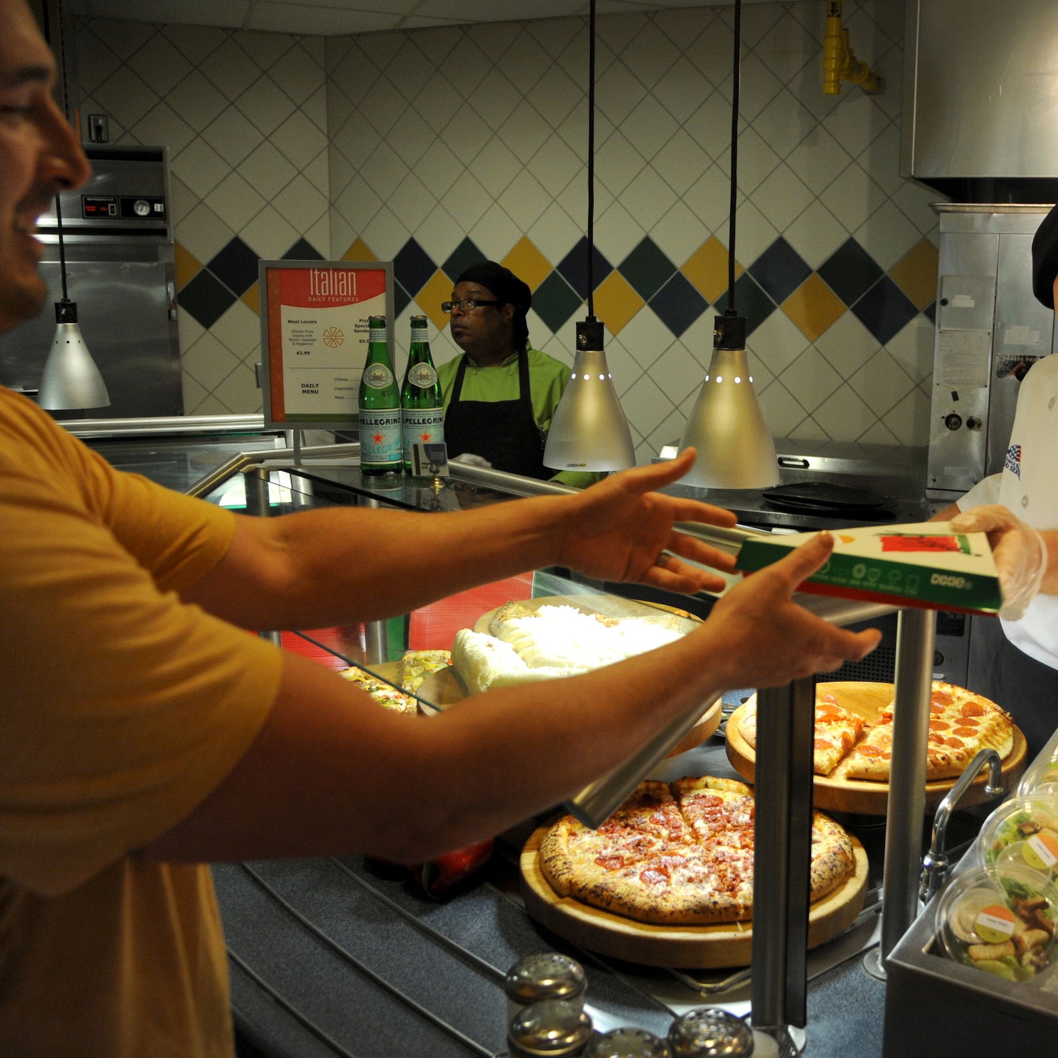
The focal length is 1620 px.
The green pizza box @ (894, 565) from the cheese pizza @ (679, 854), distance in metres? Number only.
Answer: 0.5
Quick one: the cheese pizza @ (679, 854) or the green pizza box, which is farther out from the camera?
Answer: cheese pizza
how big is the cheese pizza @ (679, 854) lengthwise
In metres, please. Number only.
Answer: 0.4
Work out how far the pendant heat lamp @ (69, 354) is from the camera's viewpoint. In metres, please. Number only.
Answer: 3.7
